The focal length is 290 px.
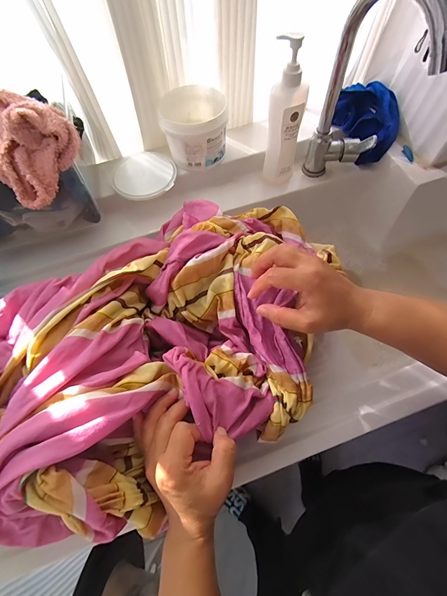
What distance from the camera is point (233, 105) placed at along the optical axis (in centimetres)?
60.4

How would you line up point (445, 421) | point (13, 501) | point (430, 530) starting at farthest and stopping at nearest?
1. point (445, 421)
2. point (13, 501)
3. point (430, 530)

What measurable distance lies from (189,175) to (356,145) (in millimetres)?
329

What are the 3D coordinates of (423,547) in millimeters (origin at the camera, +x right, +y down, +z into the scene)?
(138, 172, 202)

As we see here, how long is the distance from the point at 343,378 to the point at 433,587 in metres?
0.258

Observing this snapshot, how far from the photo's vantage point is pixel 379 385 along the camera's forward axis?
16.58 inches

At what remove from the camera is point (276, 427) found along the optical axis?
0.339 metres

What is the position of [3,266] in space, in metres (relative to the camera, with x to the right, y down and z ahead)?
(-0.451, -0.065, 0.599)

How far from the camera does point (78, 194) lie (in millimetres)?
473

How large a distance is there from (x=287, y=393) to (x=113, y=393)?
19.4 cm

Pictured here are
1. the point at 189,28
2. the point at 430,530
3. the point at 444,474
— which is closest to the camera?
the point at 430,530

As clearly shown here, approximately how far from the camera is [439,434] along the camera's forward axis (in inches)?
48.76

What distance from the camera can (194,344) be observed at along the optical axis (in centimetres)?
39.8

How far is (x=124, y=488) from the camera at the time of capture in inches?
10.61

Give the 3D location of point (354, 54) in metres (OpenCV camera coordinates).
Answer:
(0.266, -0.495, 0.594)

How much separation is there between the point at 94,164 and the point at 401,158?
0.616 m

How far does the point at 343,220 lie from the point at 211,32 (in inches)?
17.20

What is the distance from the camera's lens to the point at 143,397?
291 mm

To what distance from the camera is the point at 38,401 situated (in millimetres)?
267

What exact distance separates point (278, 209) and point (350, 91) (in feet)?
0.995

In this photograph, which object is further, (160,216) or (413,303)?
(160,216)

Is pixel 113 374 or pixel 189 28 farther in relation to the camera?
pixel 189 28
